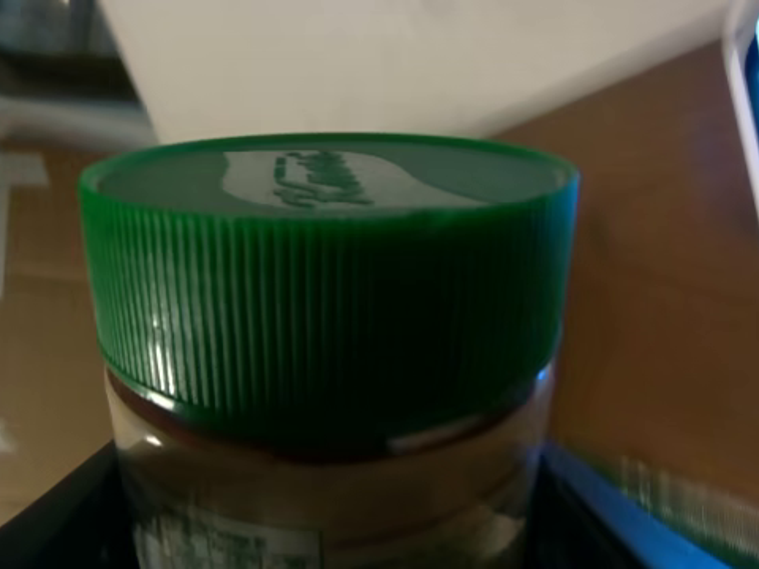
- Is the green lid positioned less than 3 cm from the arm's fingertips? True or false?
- false
